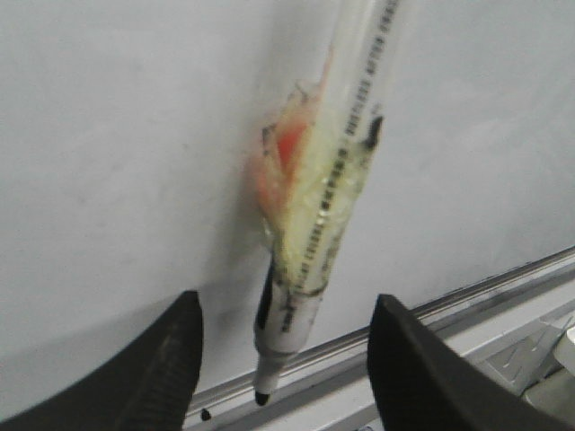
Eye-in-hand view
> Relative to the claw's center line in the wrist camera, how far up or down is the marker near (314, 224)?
Up by 3.1 cm.
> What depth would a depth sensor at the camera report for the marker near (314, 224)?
Approximately 9.9 cm.
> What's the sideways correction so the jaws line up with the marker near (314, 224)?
Right by 0.6 cm.
